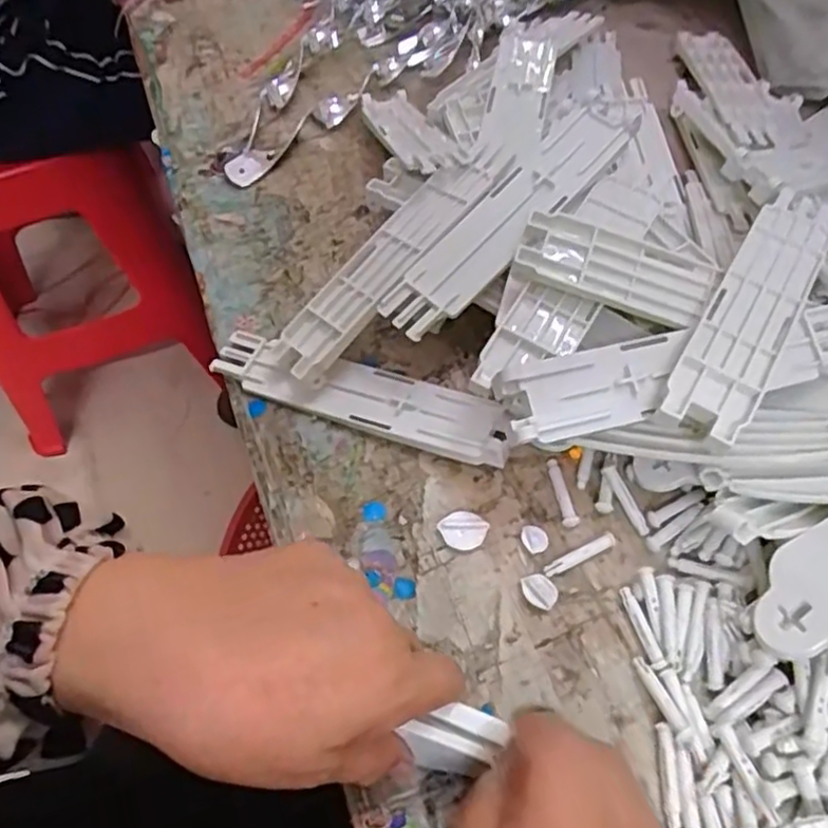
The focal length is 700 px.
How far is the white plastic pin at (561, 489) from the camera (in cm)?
37.0
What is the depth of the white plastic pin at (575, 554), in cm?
35.0
